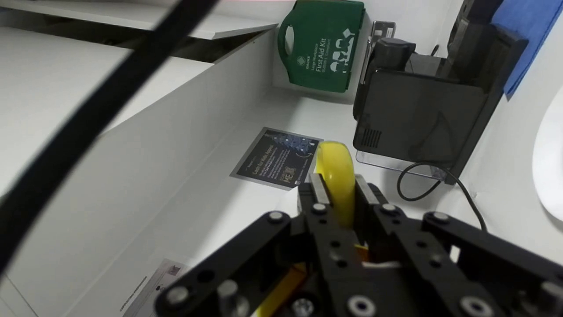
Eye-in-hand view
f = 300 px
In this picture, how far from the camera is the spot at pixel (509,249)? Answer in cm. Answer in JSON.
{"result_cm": 10.1}
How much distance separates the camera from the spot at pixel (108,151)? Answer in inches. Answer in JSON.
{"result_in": 20.2}
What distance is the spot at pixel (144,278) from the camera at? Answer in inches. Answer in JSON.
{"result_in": 23.4}
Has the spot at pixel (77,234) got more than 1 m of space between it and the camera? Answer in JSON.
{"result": false}
